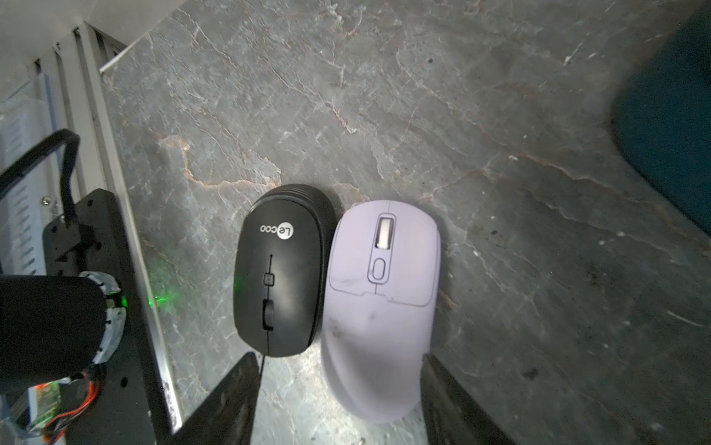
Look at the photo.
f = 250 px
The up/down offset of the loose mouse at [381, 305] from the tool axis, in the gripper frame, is 3 millimetres up.
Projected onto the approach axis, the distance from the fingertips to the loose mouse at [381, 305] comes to 26 millimetres.
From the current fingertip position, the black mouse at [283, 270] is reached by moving 34 millimetres to the left, 4 millimetres up and 50 millimetres forward.
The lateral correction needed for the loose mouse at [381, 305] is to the right.
